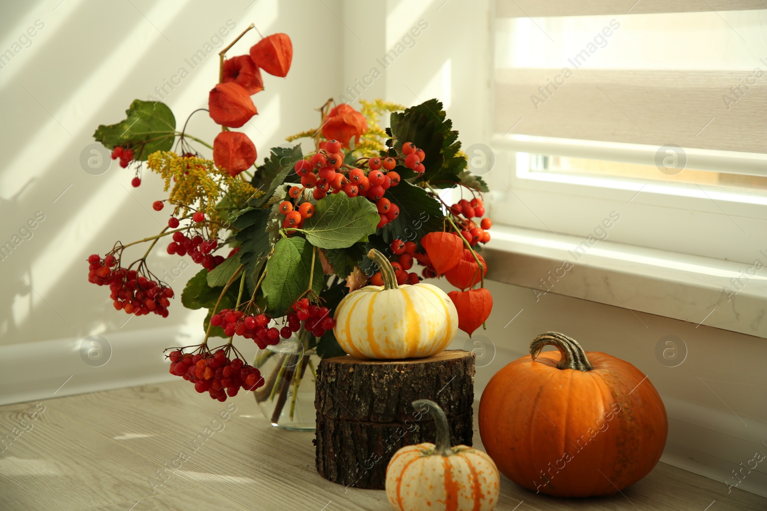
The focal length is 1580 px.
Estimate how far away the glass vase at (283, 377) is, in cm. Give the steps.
Opposite edges: (291, 337), (291, 429)
Physical size ≈ 9.1 cm
Size in the image = 429 - 337 = 92 px
Distance from the camera = focal length · physical size / size in the image = 1580 · 9.1 / 92 = 156.3 cm
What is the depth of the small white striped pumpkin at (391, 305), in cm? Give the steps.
Opposite edges: (348, 293), (445, 349)
Physical size ≈ 10.0 cm
Size in the image = √((445 - 348)² + (349 - 293)²) = 112 px
Distance from the camera = focal length · physical size / size in the image = 1580 · 10.0 / 112 = 141.1 cm
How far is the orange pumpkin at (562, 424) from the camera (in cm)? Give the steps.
Opposite edges: (479, 413), (666, 413)
Physical size ≈ 16.5 cm
Size in the image = 666 - 479 = 187 px
Distance from the camera = focal length · physical size / size in the image = 1580 · 16.5 / 187 = 139.4 cm
